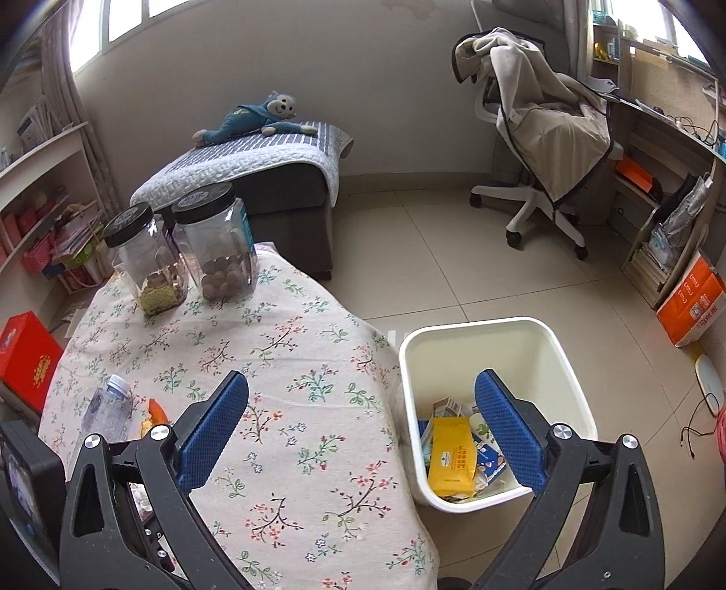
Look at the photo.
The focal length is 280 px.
**Question:** Of the yellow packet at (451, 459) and the bin at (563, 358), which has the smaller depth?
**Answer:** bin

**Question:** Which is closer to where the photo was taken from, point (262, 302) or point (401, 474)?
**Answer:** point (401, 474)

**Question:** Tell me the distance from the viewpoint to point (491, 261). Measure in centimetres. Just the number.
**Answer:** 85.7

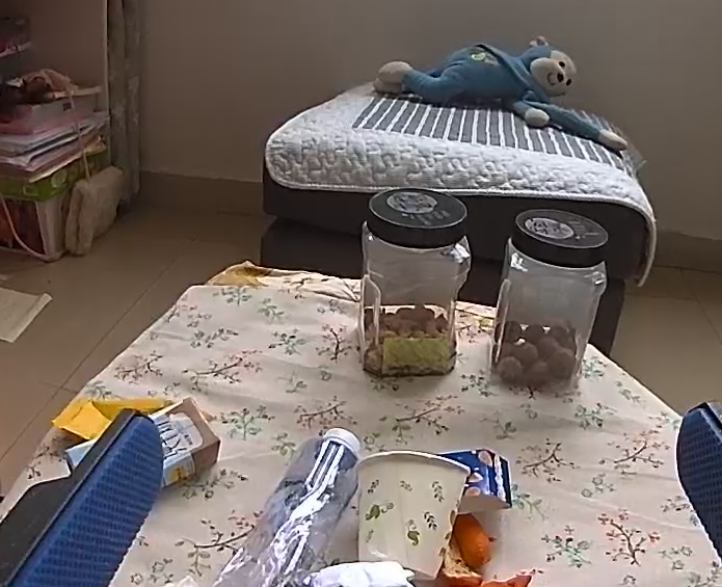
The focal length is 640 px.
**Question:** Of point (142, 17) and the floral table at (268, 362), which has the smaller depth?
**Answer:** floral table at (268, 362)

**Question:** Which is closer to where the photo was taken from, the small carton at (185, 450) or the paper cup at (408, 504)?
**Answer:** paper cup

**Question:** Tell me the distance from the viewpoint to the low bed at (455, 164). Measure in centimetres. Just the number.
**Answer:** 86.3

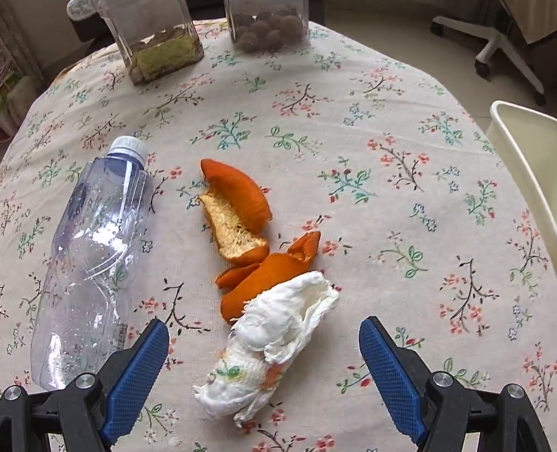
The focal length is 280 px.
**Question:** Of the curled orange peels at (242, 216) and point (317, 46), which has the smaller depth?
**Answer:** curled orange peels at (242, 216)

**Question:** Which is closer to where the photo was taken from, the round table at (385, 184) or point (314, 281)?
**Answer:** point (314, 281)

**Question:** Tell me the distance from the viewpoint to the wadded white tissue at (269, 344). Measure in centimetres. Just the number.
**Answer:** 12.0

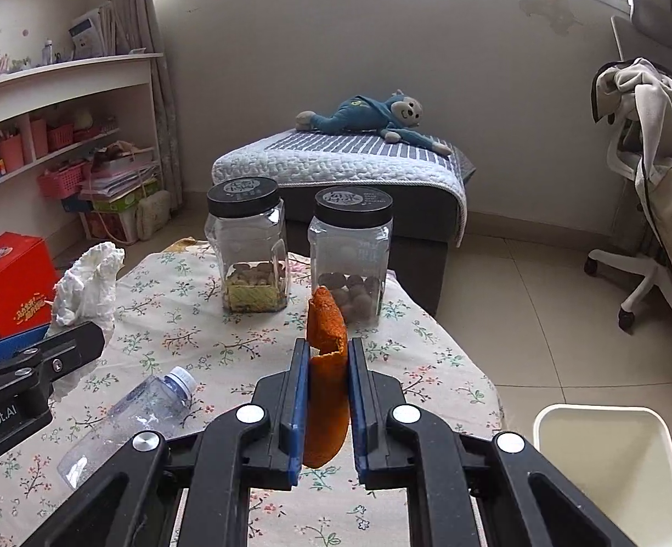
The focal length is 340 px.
**Question:** Of the pale cap at (182, 380) and point (287, 221), which has the smaller depth?
**Answer:** pale cap at (182, 380)

**Question:** Which is closer to where the photo was taken from, the blue stuffed toy at (374, 119) or point (130, 280)?
**Answer:** point (130, 280)

**Question:** Tell me the distance from the viewpoint to point (231, 119). Measure in centimetres. Just the number.
**Answer:** 121.5

